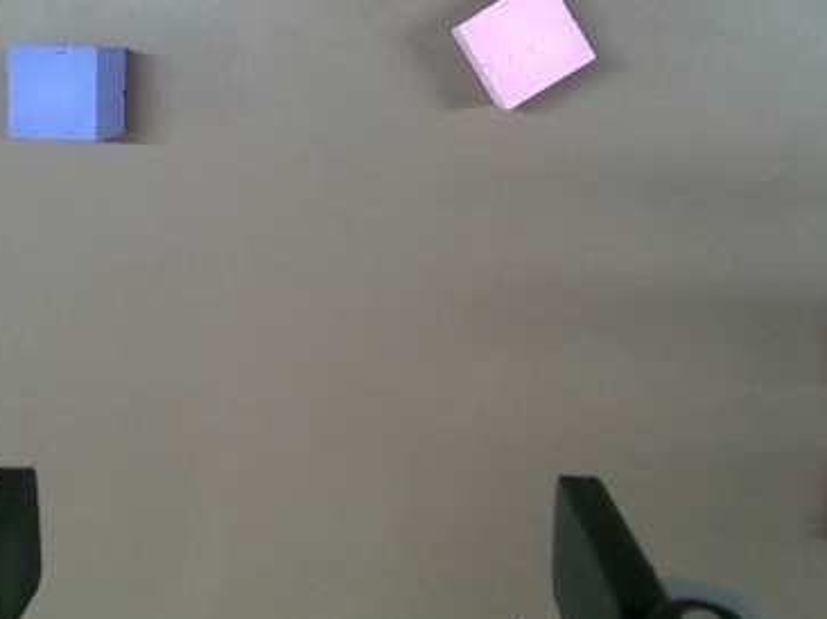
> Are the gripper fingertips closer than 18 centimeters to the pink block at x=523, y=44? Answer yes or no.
no
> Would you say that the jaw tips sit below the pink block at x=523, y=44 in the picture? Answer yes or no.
yes
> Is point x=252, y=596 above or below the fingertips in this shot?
below
